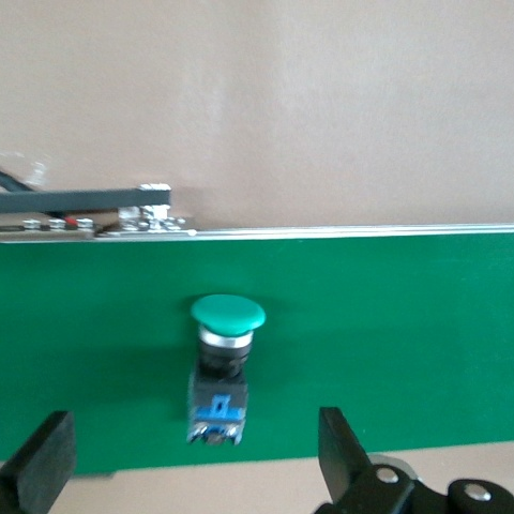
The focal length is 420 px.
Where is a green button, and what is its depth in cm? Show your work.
Position in the image: (227, 315)
Edge pixels: (192, 315), (265, 315)
Span in the image = 265 - 192 = 73 px
Actual span ≈ 4.0 cm
Depth = focal length · actual span / span in the image = 420 · 4.0 / 73 = 23.0 cm
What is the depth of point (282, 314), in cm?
24.7
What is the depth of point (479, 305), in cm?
25.9
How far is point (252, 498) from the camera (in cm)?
36.3
